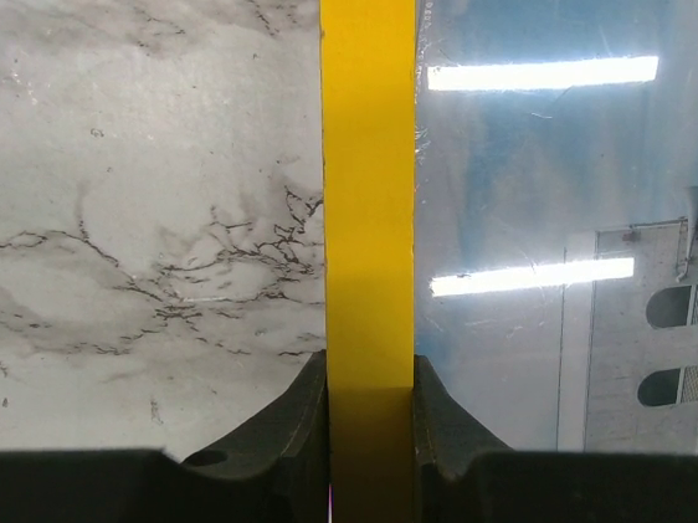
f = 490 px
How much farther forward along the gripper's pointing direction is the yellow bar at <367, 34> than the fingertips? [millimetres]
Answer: 21
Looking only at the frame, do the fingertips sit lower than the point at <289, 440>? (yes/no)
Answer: no
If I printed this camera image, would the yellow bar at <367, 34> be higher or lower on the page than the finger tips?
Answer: higher
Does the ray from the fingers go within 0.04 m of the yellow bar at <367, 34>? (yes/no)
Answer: no
